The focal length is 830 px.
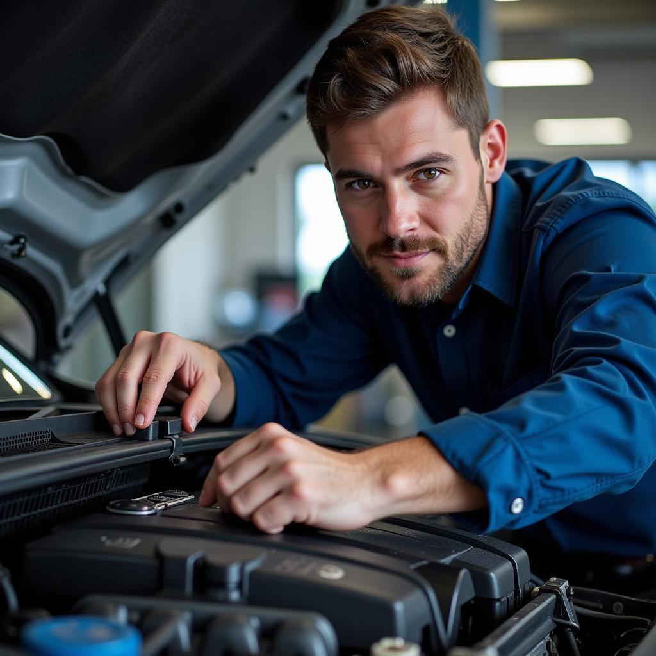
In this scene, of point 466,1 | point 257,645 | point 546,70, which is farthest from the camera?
point 546,70

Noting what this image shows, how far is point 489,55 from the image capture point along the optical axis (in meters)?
3.13

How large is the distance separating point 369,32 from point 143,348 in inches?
22.8

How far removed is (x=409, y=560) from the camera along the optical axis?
792mm

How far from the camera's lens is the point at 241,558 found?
715 mm

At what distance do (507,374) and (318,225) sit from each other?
7.57 m

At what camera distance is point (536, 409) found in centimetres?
84

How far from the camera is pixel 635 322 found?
97cm

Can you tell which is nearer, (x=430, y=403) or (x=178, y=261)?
(x=430, y=403)

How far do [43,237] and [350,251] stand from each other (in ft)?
1.83

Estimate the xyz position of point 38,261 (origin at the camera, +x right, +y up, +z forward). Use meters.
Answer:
(-0.48, 0.11, 1.39)

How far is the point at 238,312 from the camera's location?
27.9 ft

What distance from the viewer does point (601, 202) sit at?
117cm

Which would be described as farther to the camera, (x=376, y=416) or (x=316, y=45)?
(x=376, y=416)

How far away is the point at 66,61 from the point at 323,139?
43 centimetres

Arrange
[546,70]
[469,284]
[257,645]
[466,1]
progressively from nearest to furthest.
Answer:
[257,645]
[469,284]
[466,1]
[546,70]

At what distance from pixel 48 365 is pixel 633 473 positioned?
112 cm

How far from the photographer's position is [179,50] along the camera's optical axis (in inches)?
48.0

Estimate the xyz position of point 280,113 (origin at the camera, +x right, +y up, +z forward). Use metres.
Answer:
(-0.08, 0.38, 1.48)

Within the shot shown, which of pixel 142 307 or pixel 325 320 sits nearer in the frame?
pixel 325 320

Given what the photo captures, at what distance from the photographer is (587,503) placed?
125cm

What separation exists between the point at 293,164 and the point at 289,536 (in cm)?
818

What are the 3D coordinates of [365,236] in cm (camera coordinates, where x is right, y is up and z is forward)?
(6, 14, 128)
